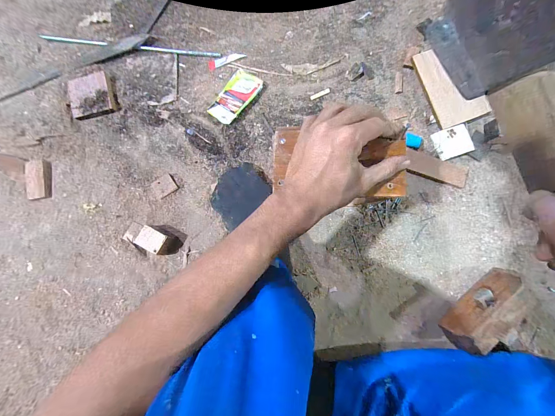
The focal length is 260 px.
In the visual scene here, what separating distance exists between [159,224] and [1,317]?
0.352 metres

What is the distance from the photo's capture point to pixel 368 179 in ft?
0.880

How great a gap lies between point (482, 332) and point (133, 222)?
59.8 centimetres

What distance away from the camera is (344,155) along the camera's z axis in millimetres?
244

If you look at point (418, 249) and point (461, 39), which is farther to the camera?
point (418, 249)

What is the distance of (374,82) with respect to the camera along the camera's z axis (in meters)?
0.512

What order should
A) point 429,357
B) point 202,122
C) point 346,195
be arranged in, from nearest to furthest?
point 346,195
point 429,357
point 202,122

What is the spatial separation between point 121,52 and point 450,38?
623 millimetres

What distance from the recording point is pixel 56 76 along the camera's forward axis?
55.0 cm

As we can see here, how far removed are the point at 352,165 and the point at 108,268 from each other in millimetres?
486

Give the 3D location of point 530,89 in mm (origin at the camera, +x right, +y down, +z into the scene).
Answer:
(131, -62, 136)

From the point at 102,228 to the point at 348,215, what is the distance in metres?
0.468

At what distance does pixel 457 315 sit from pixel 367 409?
0.653ft

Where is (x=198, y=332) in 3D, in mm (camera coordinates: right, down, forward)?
(-61, 96, 203)

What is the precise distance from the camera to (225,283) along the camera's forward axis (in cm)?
21.7

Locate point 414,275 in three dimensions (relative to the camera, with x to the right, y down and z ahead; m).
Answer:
(0.240, 0.118, 0.459)

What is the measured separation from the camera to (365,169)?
0.874ft

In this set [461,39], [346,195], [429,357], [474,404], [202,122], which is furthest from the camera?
[202,122]

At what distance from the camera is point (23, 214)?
52.4 cm

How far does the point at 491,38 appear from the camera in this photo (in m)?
0.138

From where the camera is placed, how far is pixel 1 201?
529 mm

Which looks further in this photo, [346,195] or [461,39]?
[346,195]
